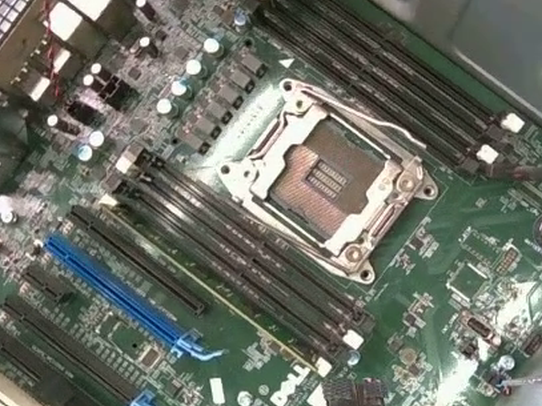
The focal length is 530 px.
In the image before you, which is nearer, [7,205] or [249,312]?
[249,312]

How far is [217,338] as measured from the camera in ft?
0.933

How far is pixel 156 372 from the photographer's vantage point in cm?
28.8

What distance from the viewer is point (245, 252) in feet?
0.920

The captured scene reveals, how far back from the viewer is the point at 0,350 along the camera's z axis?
291 millimetres

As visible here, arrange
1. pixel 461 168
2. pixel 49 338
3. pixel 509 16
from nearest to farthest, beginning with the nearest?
pixel 509 16 < pixel 461 168 < pixel 49 338

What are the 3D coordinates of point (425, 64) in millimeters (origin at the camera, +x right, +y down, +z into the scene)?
(82, -73, 275)

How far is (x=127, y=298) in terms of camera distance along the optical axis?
11.18 inches

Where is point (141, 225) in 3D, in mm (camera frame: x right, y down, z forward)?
(-67, 12, 284)

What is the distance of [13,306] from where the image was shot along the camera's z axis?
0.957 feet

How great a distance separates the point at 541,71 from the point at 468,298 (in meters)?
0.118

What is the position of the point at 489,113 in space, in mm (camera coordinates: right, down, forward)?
(114, -47, 268)

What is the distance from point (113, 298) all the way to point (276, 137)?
0.122 metres

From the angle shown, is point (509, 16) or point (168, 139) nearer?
point (509, 16)

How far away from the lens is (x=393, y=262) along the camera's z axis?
27.4 cm

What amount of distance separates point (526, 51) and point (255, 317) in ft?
0.603

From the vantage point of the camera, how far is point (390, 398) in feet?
0.877

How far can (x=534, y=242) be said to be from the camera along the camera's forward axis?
26.4 centimetres

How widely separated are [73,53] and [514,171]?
237 mm

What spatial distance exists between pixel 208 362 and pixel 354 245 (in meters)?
0.102

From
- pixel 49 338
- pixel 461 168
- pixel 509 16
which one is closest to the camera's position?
pixel 509 16

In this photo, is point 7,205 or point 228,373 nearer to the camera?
point 228,373

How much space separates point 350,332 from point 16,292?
18.7 centimetres
